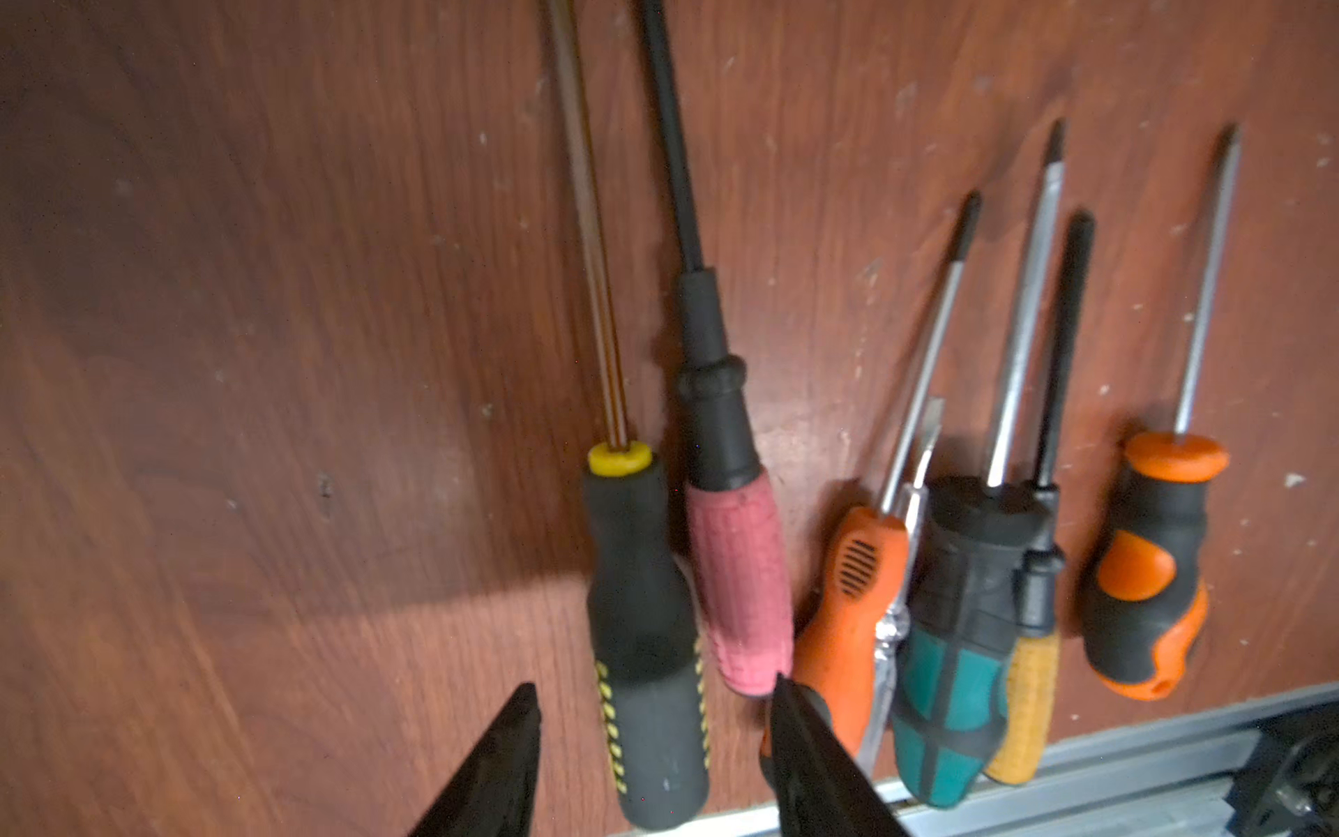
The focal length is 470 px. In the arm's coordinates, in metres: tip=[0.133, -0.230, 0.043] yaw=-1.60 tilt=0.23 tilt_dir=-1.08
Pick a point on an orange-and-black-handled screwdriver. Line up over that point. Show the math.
Orange-and-black-handled screwdriver: at (1146, 597)
Spot straight below the gripper: (652, 646)
Gap right in the picture ~ 0.143 m
Gap up in the picture ~ -0.011 m (measured in the arm's xy plane; from this camera angle, the point appears above the landing spot)
Picture right, in the arm's axes = (cos(yaw), sin(yaw)) = (cos(-1.60), sin(-1.60)) = (-0.029, -1.000)
Picture up, in the arm's axes = (-sin(yaw), cos(yaw)) = (1.000, -0.029)
Move = gap right * picture right + gap up * picture up = 0.143 * (-0.029, -1.000) + (-0.011) * (1.000, -0.029) = (-0.015, -0.143) m
Target = tip + move = (0.133, -0.230) + (-0.015, -0.143) = (0.118, -0.373) m
Length of the move = sqrt((-0.015)**2 + (-0.143)**2) = 0.144 m
Lined up already (within 0.02 m)? 0.144 >= 0.02, so no
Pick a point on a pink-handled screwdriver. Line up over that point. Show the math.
Pink-handled screwdriver: at (732, 507)
Spot straight below the gripper: (652, 646)
Gap right in the picture ~ 0.019 m
Gap up in the picture ~ 0.029 m
Picture right, in the arm's axes = (cos(yaw), sin(yaw)) = (cos(-1.60), sin(-1.60)) = (-0.029, -1.000)
Picture up, in the arm's axes = (-sin(yaw), cos(yaw)) = (1.000, -0.029)
Move = gap right * picture right + gap up * picture up = 0.019 * (-0.029, -1.000) + 0.029 * (1.000, -0.029) = (0.028, -0.020) m
Target = tip + move = (0.133, -0.230) + (0.028, -0.020) = (0.161, -0.250) m
Length of the move = sqrt(0.028**2 + (-0.020)**2) = 0.034 m
Lined up already (within 0.02 m)? 0.034 >= 0.02, so no
